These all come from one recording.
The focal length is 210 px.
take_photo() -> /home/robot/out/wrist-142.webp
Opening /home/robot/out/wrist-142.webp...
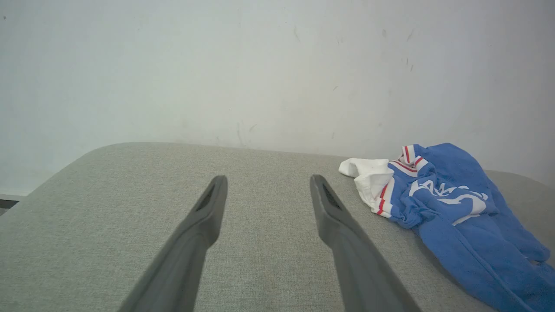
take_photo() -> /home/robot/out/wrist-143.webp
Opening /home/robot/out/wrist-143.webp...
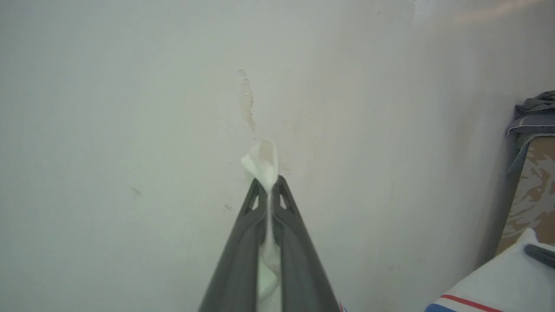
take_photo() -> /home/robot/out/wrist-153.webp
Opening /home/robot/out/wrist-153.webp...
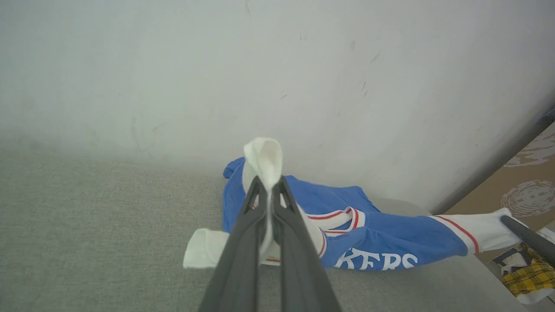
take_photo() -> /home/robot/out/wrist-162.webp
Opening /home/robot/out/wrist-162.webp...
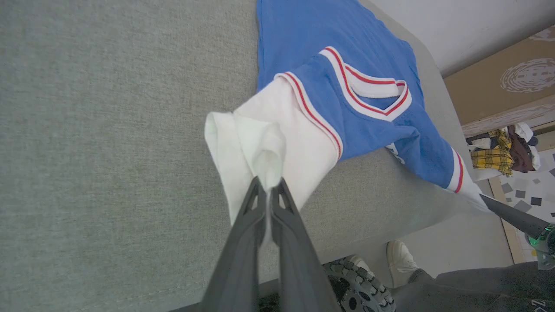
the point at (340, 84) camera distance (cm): 22.5
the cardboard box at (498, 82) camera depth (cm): 81.9
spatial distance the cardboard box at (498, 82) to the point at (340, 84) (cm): 104.2
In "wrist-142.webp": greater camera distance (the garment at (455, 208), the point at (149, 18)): point at (149, 18)
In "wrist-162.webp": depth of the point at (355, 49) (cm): 26.2
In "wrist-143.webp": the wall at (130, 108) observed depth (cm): 24.8
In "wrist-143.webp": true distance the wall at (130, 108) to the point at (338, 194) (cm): 33.7
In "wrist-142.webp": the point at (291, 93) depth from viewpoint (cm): 54.4
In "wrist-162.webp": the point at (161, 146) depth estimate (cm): 15.7
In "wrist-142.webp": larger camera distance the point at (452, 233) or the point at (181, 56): point at (181, 56)
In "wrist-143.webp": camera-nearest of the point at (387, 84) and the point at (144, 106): point at (144, 106)
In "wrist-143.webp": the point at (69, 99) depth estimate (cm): 22.4
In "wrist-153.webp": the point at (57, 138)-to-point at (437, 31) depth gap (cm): 7.7
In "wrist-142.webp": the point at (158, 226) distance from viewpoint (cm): 24.1
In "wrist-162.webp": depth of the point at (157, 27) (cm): 17.1
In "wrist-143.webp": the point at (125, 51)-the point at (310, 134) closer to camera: point at (125, 51)
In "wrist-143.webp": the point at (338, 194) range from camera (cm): 38.2
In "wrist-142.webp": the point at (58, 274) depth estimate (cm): 18.5
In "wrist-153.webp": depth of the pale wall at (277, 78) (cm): 39.5
